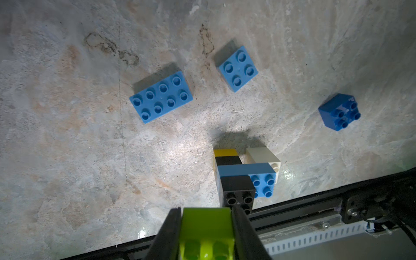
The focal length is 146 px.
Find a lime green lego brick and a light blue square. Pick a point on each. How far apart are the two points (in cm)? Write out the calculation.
Lime green lego brick: at (206, 232), depth ≈ 7.4 cm
Light blue square: at (237, 68), depth ≈ 15.5 cm
Difference across the image ≈ 11.6 cm
Depth difference = 15.5 - 7.4 = 8.1 cm
Straight-line distance = √(difference across the image² + depth difference²) = √(11.6² + 8.1²) = 14.1 cm
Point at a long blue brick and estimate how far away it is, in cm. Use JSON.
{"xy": [161, 96], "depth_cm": 16.1}
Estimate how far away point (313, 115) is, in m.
0.202
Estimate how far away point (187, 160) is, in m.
0.213
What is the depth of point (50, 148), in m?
0.191
